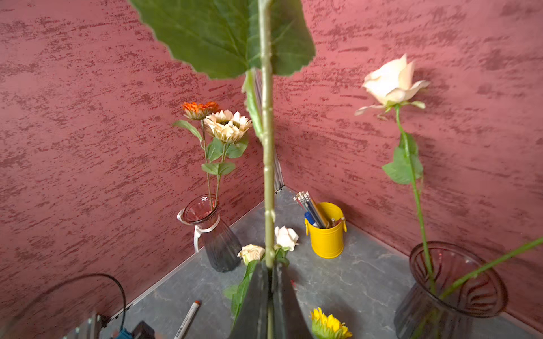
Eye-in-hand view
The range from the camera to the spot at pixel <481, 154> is 30.2 centimetres.
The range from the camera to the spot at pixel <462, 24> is 25.3 centimetres.
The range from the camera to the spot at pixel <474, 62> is 26.1 centimetres.
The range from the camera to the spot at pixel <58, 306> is 50.8 centimetres.
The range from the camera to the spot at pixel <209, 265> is 60.7 centimetres.
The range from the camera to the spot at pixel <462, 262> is 27.3 centimetres.
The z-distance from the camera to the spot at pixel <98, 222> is 50.9 centimetres.
